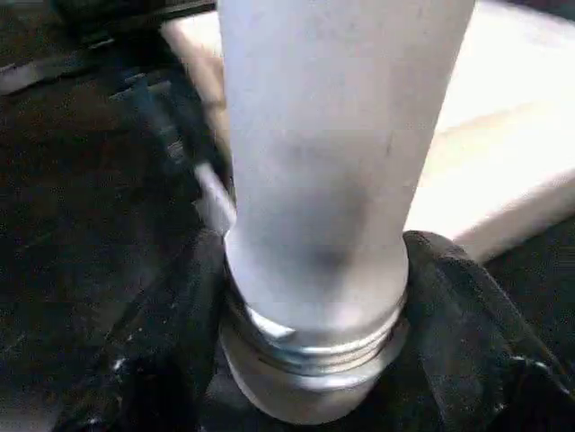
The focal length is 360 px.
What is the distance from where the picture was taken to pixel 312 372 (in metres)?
0.086

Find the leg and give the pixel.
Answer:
(333,162)
